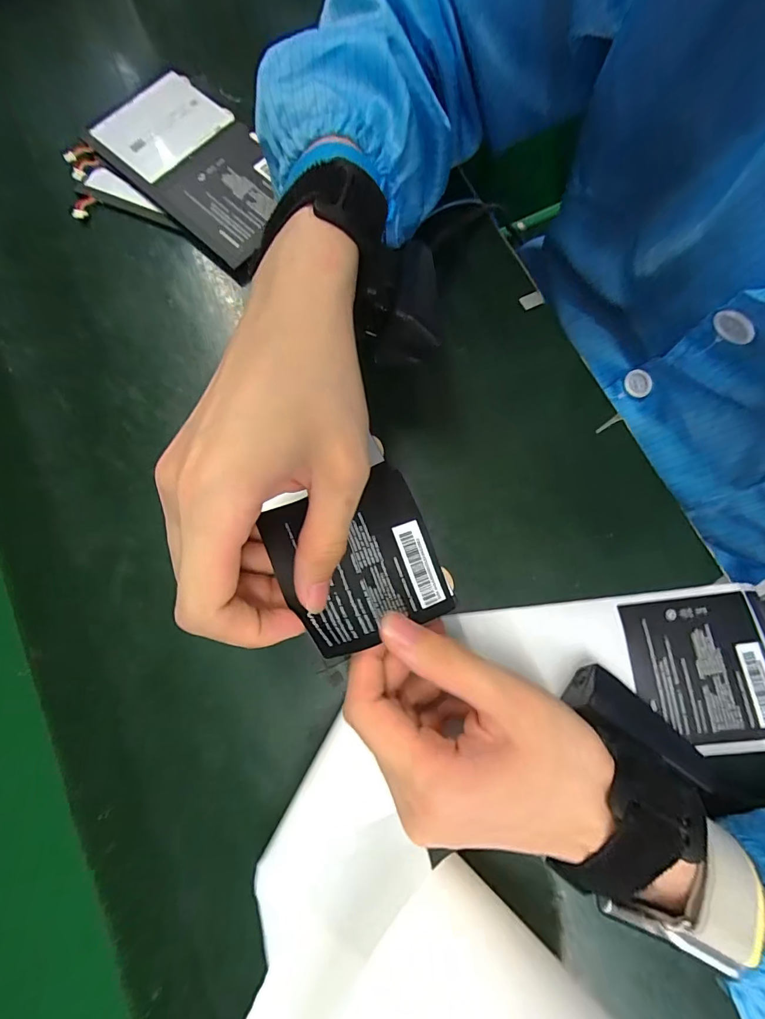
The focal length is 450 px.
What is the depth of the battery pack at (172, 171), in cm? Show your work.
Edges: (96, 122), (253, 263)
Real span: about 15.1 cm
Span in the image = sqrt((253 - 96)^2 + (263 - 122)^2) = 211 px
Depth = focal length * real span / span in the image = 450 * 15.1 / 211 = 32.2 cm
